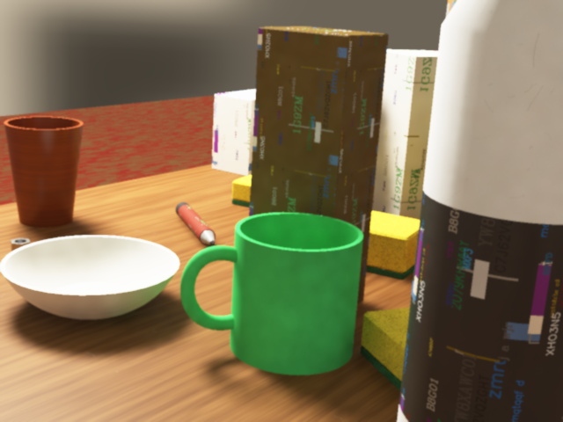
nearest to cam (the bowl near x=90, y=274|the mug near x=286, y=292): the mug
deeper object, the marker near x=195, y=224 vs the box near x=318, y=125: the marker
est. distance the bowl near x=90, y=274 to the box near x=318, y=125: 23.1 centimeters
nearest pick (the surface at x=432, y=119, the surface at x=24, y=130): the surface at x=432, y=119
viewer distance to the surface at x=61, y=396: 48.0 centimeters
the surface at x=351, y=372 distance from viewpoint: 53.3 centimeters
distance from camera to the surface at x=90, y=229: 79.7 centimeters
